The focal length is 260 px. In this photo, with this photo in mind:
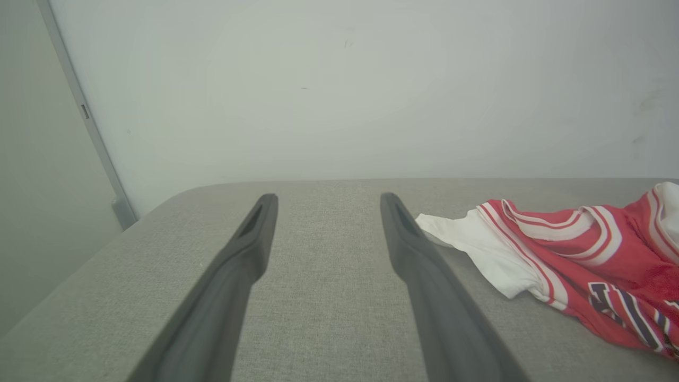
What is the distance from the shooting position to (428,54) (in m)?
0.583

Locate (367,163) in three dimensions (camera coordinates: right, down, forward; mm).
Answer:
(82, -56, 706)

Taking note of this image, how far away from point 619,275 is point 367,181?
0.364 meters

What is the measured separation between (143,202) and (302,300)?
0.822 m

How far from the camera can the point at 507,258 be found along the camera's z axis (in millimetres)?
268

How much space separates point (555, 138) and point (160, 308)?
86.9 centimetres

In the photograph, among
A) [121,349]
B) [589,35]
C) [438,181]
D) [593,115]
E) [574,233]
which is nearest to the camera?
[121,349]

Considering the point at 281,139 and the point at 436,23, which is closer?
the point at 436,23

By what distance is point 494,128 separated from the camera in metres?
0.642

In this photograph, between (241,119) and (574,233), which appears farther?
(241,119)

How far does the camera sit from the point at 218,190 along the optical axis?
527 millimetres

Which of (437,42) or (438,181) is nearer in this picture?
(438,181)

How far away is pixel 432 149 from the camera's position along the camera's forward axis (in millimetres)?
676

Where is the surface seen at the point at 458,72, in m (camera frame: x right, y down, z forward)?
(0.283, -0.258, 0.593)

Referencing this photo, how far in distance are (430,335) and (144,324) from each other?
30.3cm

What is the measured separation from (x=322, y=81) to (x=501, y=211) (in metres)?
0.478

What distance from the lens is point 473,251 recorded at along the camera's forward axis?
0.267 meters

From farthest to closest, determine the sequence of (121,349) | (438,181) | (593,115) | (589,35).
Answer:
(593,115)
(589,35)
(438,181)
(121,349)

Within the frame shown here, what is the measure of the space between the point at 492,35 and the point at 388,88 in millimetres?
250

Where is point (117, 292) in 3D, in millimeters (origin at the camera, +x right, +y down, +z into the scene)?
(-253, 126, 289)

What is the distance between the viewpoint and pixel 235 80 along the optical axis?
637mm

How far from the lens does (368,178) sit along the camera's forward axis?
0.724 metres

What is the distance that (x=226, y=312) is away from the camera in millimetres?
63
